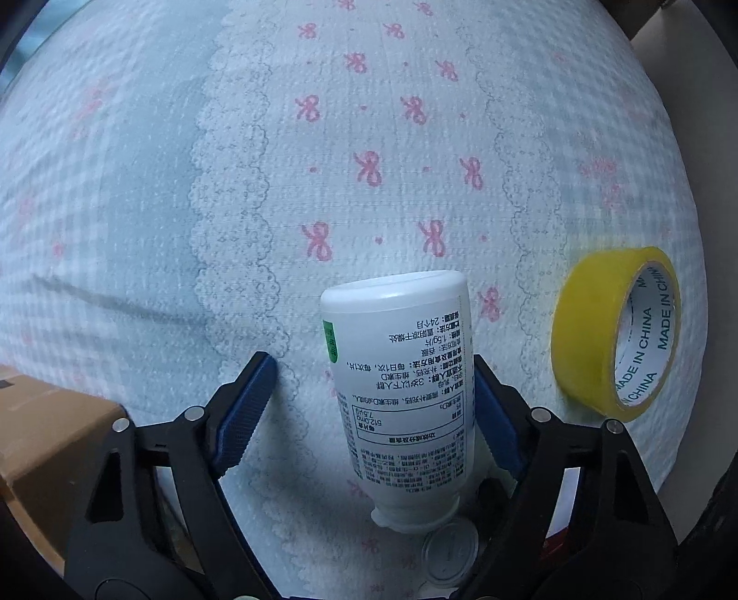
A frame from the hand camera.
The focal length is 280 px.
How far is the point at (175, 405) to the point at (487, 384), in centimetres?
13.1 centimetres
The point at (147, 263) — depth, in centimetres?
9.5 centimetres
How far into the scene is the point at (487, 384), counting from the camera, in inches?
3.3 inches
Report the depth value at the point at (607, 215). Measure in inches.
4.6 inches
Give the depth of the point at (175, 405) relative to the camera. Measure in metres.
0.099 metres
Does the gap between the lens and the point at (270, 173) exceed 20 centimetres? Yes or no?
no
